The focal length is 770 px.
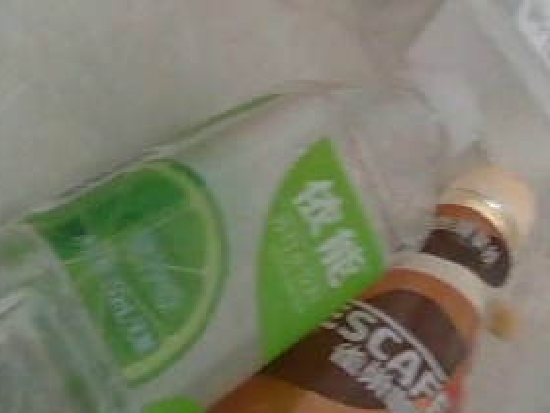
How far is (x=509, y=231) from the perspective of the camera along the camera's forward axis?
9.87 inches

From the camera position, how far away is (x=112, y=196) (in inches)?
6.62

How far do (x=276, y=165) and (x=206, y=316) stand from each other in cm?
3.8

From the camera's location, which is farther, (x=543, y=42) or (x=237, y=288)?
(x=543, y=42)

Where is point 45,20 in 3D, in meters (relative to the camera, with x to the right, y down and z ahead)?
(-0.062, -0.051, 0.212)

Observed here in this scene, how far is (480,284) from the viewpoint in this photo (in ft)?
0.773

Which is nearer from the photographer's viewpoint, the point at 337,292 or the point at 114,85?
the point at 337,292

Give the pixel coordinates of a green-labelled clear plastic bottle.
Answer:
[177, 259]

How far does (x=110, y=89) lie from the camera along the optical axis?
22.1 cm

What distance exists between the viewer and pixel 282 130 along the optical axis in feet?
0.613

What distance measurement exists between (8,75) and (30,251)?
70 millimetres

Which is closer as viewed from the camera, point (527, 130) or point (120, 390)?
point (120, 390)

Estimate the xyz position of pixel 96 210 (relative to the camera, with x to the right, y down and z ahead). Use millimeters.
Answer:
(-37, 0, 165)

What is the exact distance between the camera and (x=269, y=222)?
0.180m

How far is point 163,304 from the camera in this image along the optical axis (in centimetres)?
16.6

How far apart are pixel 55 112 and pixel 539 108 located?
0.149 m

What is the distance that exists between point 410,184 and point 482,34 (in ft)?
0.199

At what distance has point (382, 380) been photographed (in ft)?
0.640
